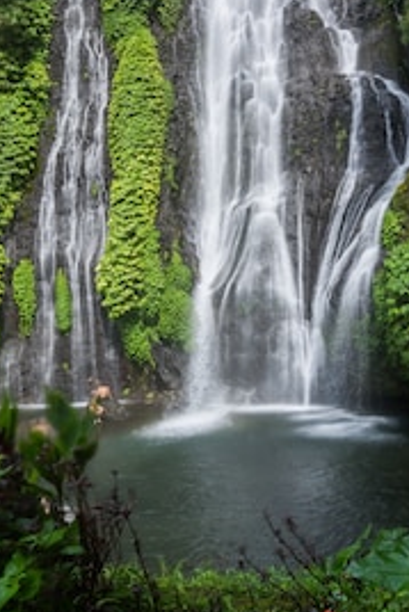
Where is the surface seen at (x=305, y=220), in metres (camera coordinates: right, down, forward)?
(2.01, -1.64, 11.76)

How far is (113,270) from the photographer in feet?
39.7

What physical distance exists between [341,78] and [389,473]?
859 centimetres

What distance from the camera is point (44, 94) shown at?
13.8m

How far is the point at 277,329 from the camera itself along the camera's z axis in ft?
36.5

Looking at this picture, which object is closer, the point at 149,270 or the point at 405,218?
the point at 405,218

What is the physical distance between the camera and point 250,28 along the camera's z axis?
1428 centimetres

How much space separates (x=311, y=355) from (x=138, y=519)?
554 centimetres

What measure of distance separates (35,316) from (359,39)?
30.1 ft

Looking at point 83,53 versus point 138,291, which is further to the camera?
point 83,53

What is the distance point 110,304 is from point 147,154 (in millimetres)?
3517

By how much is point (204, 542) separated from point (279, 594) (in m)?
3.13

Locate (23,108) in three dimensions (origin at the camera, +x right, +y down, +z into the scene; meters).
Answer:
(-4.02, -4.33, 13.39)

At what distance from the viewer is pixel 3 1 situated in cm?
1357

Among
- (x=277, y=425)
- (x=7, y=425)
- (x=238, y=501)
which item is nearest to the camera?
(x=7, y=425)

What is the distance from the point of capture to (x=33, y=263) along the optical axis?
41.3 feet

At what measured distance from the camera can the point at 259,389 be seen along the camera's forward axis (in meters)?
11.0

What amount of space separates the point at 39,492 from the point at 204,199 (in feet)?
38.9

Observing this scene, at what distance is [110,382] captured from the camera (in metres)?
12.0

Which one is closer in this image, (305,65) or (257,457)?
(257,457)

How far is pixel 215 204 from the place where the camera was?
43.1 feet

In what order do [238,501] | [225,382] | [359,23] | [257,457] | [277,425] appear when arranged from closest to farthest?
[238,501] < [257,457] < [277,425] < [225,382] < [359,23]

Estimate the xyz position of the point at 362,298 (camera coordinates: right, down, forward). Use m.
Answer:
(2.58, -0.08, 9.52)
